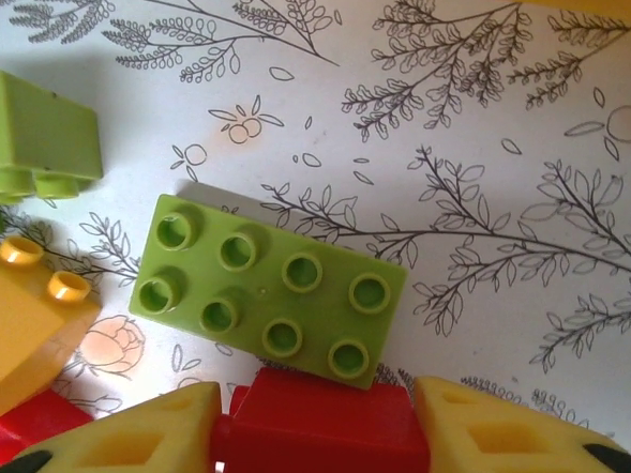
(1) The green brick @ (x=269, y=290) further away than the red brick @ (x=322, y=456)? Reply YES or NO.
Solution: YES
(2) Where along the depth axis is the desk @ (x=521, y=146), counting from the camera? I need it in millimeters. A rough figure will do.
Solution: 105 millimetres
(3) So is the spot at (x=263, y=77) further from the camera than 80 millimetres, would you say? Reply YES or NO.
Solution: YES
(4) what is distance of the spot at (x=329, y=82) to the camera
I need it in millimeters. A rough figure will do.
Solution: 108 millimetres
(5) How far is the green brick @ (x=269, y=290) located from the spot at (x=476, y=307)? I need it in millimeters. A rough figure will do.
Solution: 53 millimetres
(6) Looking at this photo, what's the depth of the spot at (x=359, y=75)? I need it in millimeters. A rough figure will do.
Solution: 107 millimetres
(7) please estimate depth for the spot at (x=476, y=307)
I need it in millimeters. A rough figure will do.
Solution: 107 millimetres
